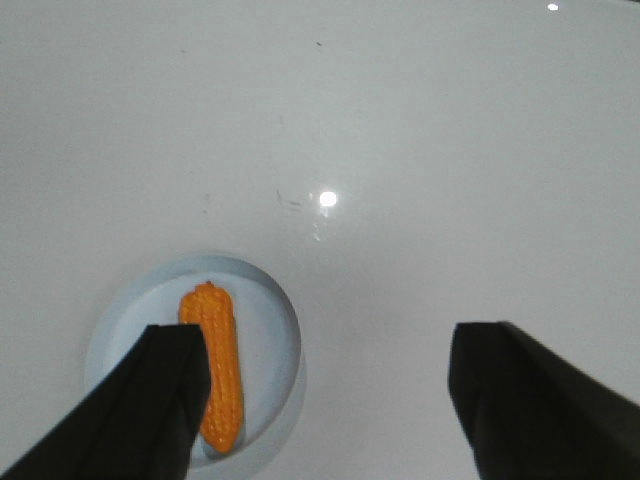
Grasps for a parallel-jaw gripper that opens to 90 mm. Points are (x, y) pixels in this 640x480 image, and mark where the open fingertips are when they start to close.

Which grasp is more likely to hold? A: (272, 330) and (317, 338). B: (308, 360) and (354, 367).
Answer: A

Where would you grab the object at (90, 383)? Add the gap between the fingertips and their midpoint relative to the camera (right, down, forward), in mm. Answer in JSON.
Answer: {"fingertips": [[184, 298], [195, 240]], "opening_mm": 59, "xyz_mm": [-120, 38, 466]}

